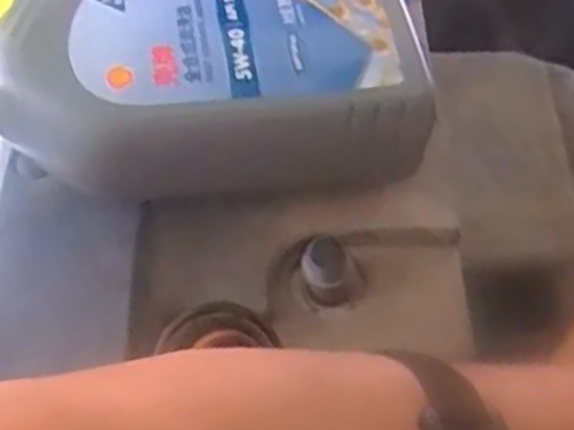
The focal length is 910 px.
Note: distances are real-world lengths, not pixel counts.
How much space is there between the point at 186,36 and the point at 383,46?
0.272ft

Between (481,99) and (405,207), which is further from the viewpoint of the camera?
(481,99)

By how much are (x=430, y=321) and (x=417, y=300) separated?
11 millimetres

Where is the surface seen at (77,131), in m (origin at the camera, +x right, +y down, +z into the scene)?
(-0.089, -0.036, 0.377)

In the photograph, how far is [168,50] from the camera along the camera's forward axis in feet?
1.224

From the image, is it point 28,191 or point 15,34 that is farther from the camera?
point 28,191

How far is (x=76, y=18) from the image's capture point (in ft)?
1.234

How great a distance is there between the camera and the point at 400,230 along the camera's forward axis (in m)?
0.417

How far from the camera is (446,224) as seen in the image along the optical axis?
419 mm

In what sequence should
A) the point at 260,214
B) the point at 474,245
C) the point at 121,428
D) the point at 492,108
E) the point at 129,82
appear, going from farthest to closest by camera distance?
the point at 492,108 > the point at 474,245 > the point at 260,214 > the point at 129,82 > the point at 121,428

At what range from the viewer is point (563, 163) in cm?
49.0

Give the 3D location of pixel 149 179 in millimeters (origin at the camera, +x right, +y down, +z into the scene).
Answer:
(-60, -16, 392)

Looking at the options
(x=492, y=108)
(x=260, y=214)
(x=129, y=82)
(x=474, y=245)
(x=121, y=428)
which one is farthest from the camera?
(x=492, y=108)

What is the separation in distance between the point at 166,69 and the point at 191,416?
0.163m

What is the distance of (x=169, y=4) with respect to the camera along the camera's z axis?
15.45 inches

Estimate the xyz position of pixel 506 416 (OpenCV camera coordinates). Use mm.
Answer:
(76, 70, 330)

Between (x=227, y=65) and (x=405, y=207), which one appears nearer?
(x=227, y=65)

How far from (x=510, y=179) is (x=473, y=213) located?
34 millimetres

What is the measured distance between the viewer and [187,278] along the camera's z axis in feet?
1.313

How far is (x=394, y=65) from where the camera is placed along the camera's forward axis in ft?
1.245

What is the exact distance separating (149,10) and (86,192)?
0.085 metres

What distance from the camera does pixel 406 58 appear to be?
15.03 inches

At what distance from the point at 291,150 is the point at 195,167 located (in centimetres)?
4.2
